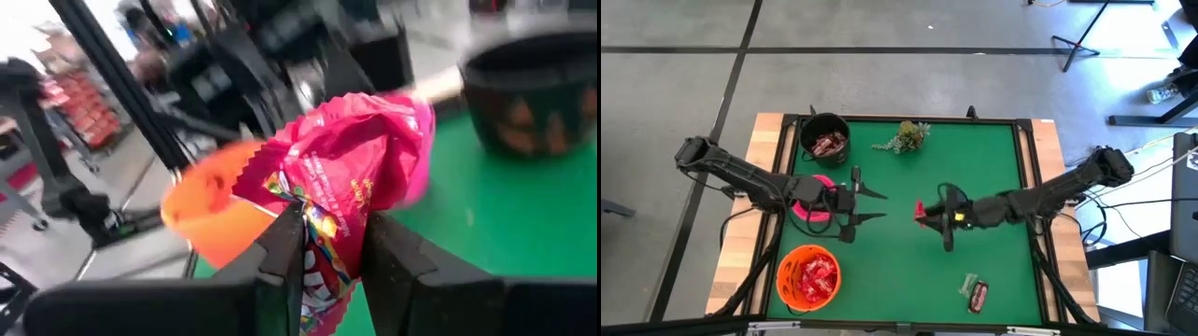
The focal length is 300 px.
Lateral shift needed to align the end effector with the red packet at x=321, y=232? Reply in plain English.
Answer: The lateral move that lines the hand up with the red packet at x=321, y=232 is 0.3 cm left.
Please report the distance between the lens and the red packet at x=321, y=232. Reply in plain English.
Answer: The distance between the camera and the red packet at x=321, y=232 comes out to 8.8 cm.
